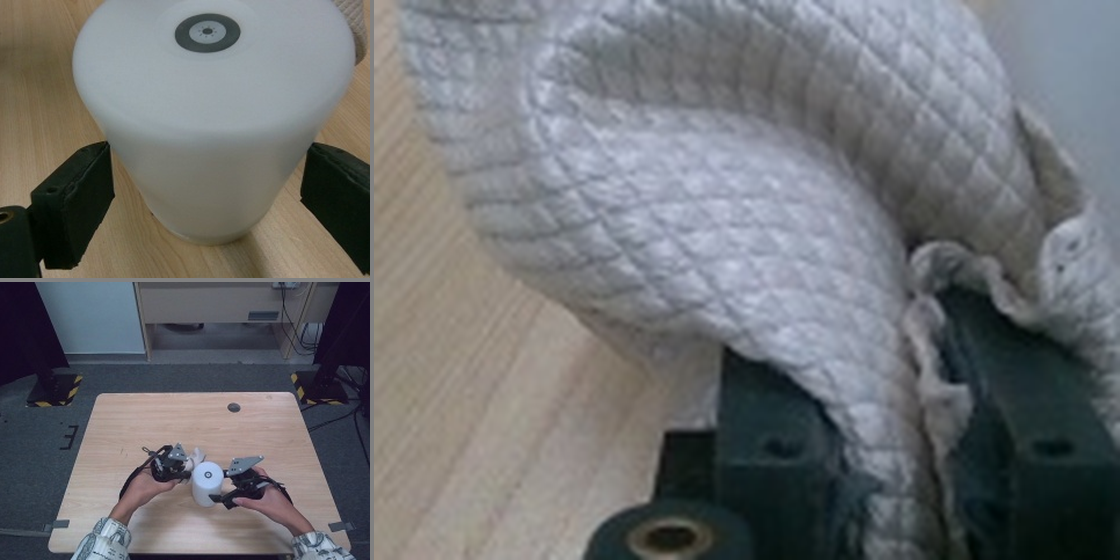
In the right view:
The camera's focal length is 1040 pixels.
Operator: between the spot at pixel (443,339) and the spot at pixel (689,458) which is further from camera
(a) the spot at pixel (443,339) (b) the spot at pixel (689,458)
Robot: (a) the spot at pixel (443,339)
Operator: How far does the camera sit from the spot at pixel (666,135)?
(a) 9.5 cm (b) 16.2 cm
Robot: (a) 9.5 cm
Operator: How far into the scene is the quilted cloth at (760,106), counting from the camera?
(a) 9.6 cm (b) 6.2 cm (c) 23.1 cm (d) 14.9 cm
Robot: (a) 9.6 cm
